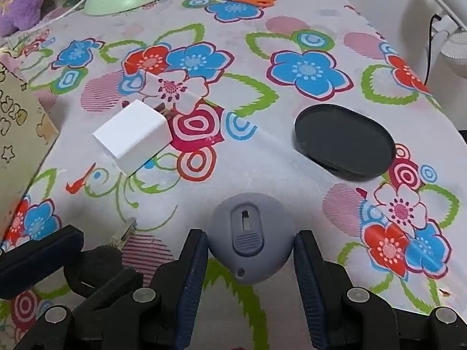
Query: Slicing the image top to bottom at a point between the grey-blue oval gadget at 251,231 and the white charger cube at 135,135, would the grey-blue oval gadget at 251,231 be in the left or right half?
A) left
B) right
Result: B
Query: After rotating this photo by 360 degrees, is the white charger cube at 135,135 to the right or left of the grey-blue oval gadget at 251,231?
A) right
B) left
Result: B
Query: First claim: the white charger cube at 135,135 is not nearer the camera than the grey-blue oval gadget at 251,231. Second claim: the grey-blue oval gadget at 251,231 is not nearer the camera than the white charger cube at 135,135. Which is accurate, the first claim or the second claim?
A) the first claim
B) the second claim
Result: A
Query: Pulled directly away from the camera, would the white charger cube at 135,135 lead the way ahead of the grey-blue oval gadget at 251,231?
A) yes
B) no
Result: A
